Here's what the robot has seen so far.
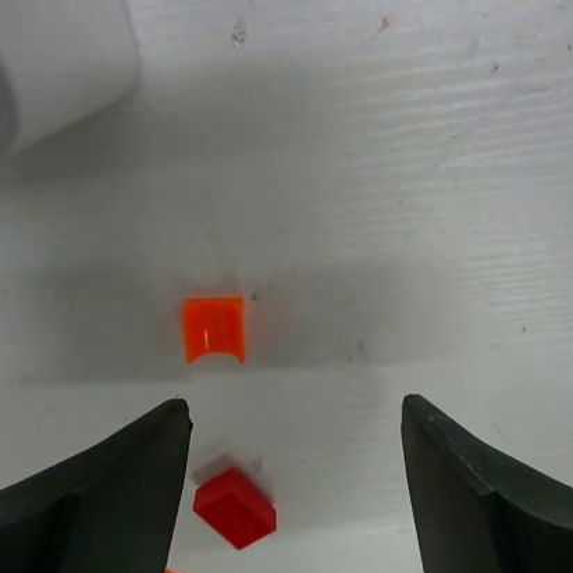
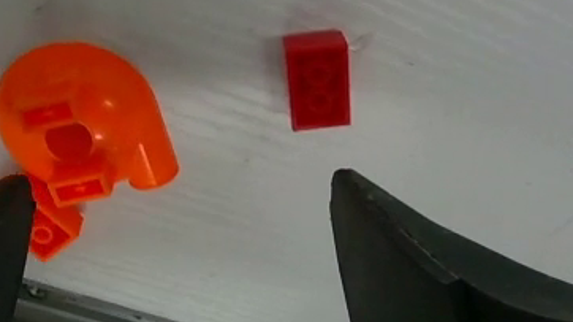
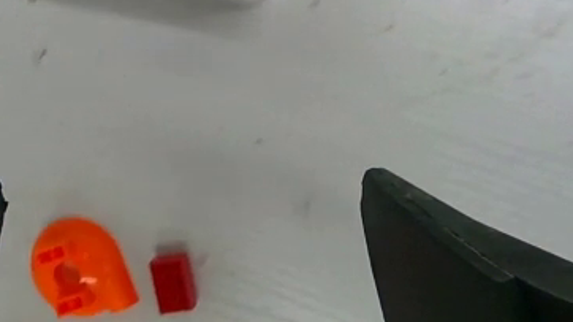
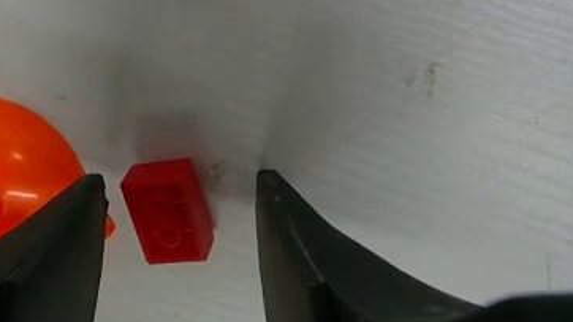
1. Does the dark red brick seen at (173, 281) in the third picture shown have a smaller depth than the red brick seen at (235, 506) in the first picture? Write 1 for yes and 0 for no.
0
